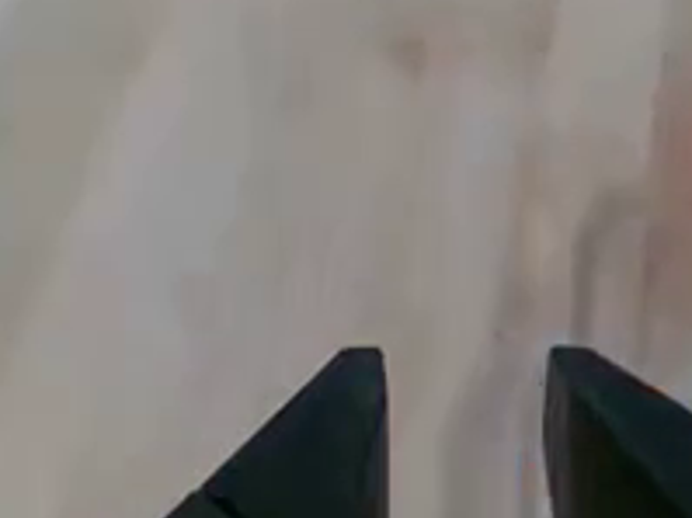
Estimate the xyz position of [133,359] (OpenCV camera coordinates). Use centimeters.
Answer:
(-6.2, 2.9, 33.2)

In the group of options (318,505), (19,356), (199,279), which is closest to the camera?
(318,505)

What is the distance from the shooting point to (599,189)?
16.24 inches

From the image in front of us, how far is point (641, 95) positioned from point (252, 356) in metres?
0.197

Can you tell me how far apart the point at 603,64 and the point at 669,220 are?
2.71 inches

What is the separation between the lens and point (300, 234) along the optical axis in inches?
14.44

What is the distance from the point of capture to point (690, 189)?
0.426m

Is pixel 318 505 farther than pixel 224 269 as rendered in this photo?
No

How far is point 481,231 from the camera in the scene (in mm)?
388

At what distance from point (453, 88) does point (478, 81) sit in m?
0.011

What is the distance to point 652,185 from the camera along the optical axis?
1.378ft

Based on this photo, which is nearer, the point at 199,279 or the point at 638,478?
the point at 638,478

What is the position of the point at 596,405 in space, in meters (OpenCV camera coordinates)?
(0.020, 0.012, 0.091)

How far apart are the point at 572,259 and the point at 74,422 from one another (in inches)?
7.03

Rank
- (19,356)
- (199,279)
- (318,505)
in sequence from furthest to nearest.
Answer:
1. (199,279)
2. (19,356)
3. (318,505)

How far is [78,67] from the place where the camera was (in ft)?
1.208

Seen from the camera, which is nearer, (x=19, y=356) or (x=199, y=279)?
(x=19, y=356)

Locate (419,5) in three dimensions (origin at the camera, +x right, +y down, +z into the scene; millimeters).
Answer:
(28, -97, 424)

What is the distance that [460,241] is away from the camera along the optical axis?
38.5 cm

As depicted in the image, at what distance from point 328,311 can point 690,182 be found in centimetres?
16.0

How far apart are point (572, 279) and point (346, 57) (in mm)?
112

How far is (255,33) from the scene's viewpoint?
395 millimetres

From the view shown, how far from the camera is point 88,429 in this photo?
0.320 metres
